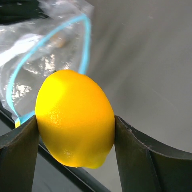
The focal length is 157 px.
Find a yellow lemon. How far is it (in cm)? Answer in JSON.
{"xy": [73, 118], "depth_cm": 11.6}
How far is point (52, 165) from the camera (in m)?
0.302
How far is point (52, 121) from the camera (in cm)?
11.8
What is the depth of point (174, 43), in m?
0.200
